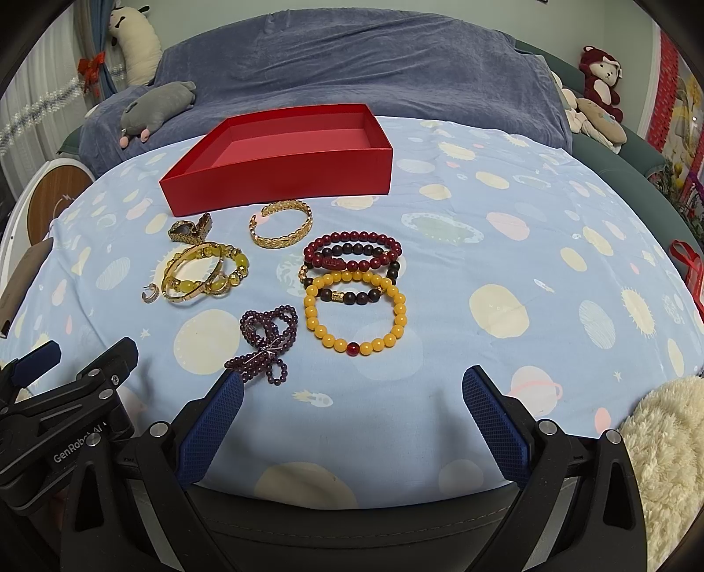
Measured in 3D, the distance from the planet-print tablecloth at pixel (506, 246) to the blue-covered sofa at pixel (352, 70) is 121.5cm.
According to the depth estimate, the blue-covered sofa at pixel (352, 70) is 92.3cm from the camera.
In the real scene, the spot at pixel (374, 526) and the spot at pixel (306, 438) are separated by 5.8cm, point to point.
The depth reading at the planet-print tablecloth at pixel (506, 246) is 21.4cm.
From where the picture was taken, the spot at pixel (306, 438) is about 12.3cm away.
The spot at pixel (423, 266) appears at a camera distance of 19.7cm.
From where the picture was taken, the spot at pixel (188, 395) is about 13.4cm away.
